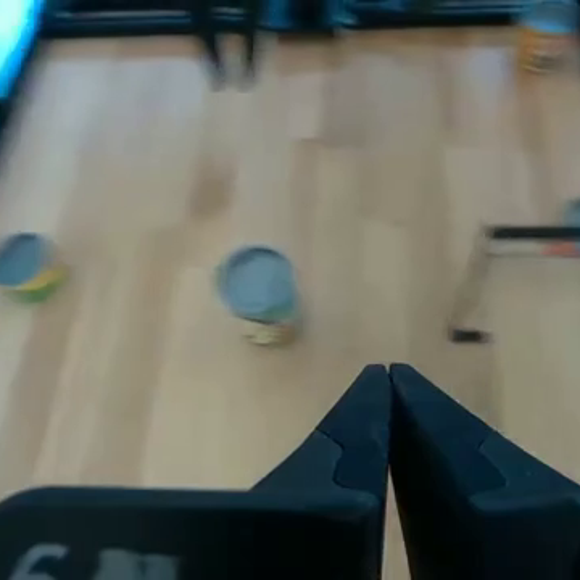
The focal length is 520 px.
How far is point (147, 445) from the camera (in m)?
0.46
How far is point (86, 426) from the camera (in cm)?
47.3
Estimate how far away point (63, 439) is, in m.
0.47
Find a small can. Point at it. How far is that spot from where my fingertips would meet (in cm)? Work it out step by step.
Where the fingertips would meet: pixel (383, 386), depth ≈ 11.0 cm
Small can: pixel (28, 271), depth ≈ 51.8 cm
Ahead = object depth − fingertip depth = 51.8 − 11.0 = 40.8 cm
Right of the fingertips ≈ -31.6 cm
Down from the fingertips ≈ -4.3 cm
Straight-line distance = √(ahead² + right² + down²) = √(40.8² + (-31.6)² + (-4.3)²) = 51.8 cm
